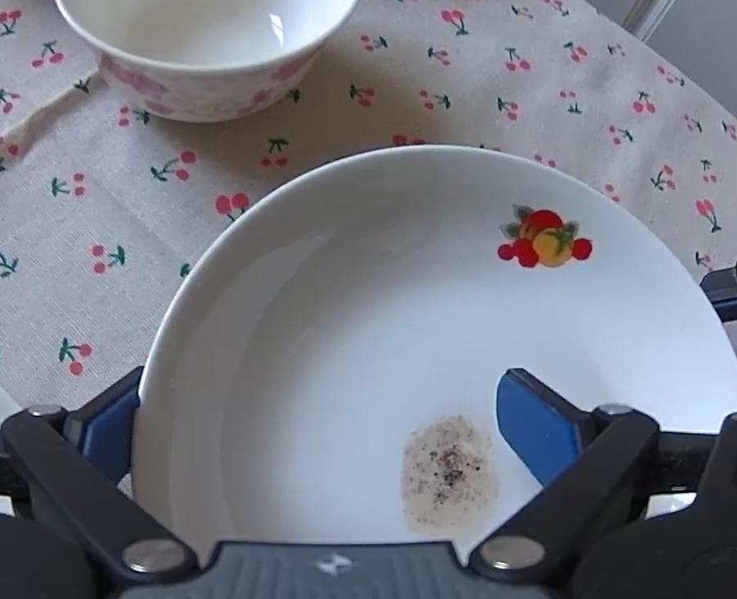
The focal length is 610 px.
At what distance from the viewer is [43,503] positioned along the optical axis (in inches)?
2.91

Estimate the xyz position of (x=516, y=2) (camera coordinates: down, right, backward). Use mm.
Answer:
(-154, 80, -287)

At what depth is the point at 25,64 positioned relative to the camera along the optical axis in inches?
8.20

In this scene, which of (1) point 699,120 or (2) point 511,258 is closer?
(2) point 511,258

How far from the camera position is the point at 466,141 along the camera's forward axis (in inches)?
9.46

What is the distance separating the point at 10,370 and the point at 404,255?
12.6 cm

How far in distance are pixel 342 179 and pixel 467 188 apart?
0.126 feet

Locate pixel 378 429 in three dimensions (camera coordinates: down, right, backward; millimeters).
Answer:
(36, 3, -164)

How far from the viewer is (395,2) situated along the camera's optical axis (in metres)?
0.266

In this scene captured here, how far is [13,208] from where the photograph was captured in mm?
183

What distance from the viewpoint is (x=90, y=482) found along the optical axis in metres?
0.075

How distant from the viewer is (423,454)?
162 mm

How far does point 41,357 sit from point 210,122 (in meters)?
0.106

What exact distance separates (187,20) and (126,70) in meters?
0.081

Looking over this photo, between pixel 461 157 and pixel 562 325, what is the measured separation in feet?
0.205

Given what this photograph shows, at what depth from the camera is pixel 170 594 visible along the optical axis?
56mm

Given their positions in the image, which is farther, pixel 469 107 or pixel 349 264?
pixel 469 107

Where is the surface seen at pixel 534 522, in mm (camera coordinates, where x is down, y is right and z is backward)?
(28, 21, -71)

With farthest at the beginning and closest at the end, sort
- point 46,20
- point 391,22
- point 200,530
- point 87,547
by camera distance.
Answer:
point 391,22, point 46,20, point 200,530, point 87,547

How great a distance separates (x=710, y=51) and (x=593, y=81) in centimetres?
46.1

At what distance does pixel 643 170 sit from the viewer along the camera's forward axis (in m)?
0.258

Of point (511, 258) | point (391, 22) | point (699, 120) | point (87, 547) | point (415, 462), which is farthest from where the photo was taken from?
point (699, 120)
